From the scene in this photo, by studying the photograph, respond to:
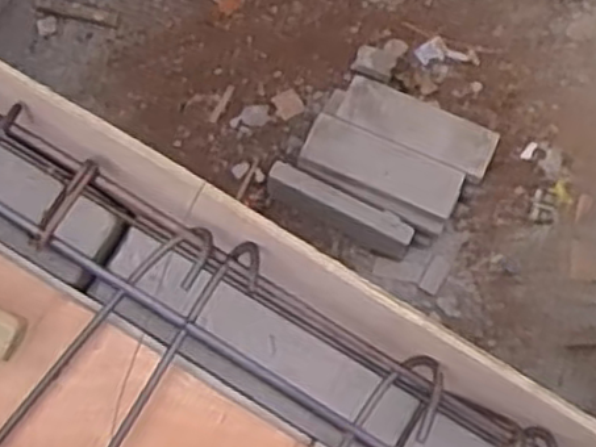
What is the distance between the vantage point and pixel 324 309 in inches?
24.41

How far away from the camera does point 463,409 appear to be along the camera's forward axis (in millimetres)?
607

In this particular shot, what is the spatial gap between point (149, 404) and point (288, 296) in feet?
0.400

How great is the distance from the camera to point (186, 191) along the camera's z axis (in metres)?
0.568

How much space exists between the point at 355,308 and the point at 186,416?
0.140 meters

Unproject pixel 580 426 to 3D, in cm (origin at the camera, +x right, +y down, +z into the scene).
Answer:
(16.7, 12.1, 54.7)

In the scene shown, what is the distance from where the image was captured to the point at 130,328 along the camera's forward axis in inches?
24.89

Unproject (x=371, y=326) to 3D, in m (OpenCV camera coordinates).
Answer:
(0.049, 0.070, 0.616)

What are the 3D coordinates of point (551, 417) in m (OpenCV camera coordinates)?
(0.154, 0.118, 0.558)

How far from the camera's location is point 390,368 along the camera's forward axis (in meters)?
0.620

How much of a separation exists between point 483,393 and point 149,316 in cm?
23.5

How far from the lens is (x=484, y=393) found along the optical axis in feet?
1.939

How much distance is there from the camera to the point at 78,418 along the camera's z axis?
624mm

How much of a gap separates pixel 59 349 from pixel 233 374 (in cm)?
12.6

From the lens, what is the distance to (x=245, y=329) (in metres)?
0.701

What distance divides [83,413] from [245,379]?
0.383 ft

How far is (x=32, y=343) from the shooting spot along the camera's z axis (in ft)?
2.052
